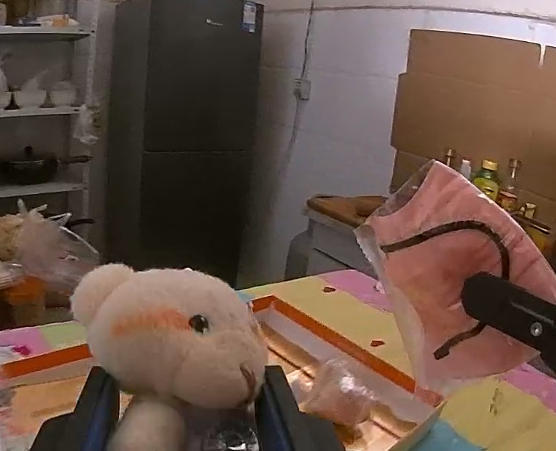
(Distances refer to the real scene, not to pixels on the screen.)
the spot at (105, 57) to the spot at (19, 433) dist	2.18 meters
the spot at (328, 247) distance from lens	1.34 meters
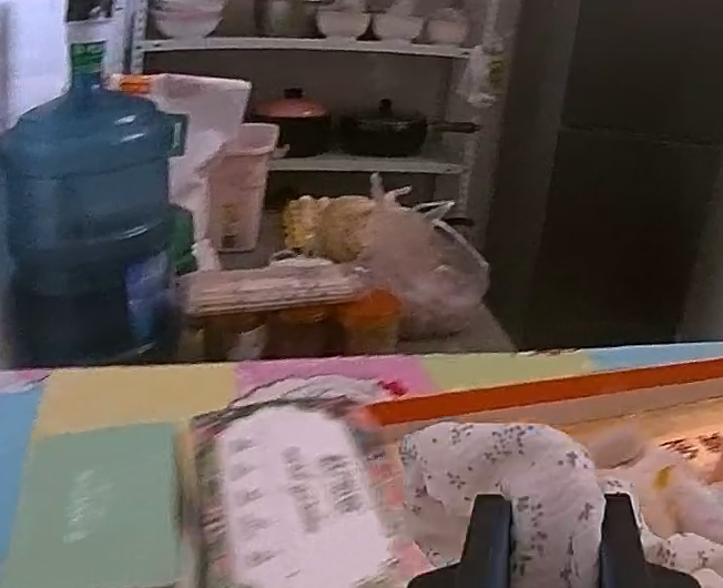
the spot at (564, 498) to the spot at (637, 381) dist	0.32 meters
the spot at (217, 557) distance from lens	0.22 meters
